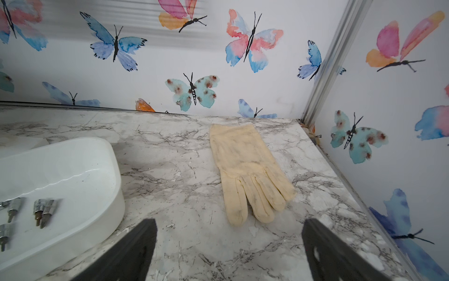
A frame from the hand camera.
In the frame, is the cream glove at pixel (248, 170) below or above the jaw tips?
Above

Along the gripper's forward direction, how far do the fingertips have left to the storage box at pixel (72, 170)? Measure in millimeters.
Approx. 157 millimeters

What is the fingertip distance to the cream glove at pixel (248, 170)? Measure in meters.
Approx. 0.227 meters

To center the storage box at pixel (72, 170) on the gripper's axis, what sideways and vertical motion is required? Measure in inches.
Left: 10.6 inches, down: 3.1 inches

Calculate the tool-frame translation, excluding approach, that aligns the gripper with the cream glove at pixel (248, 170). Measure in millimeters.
Right: 43 millimeters, down: 106 millimeters

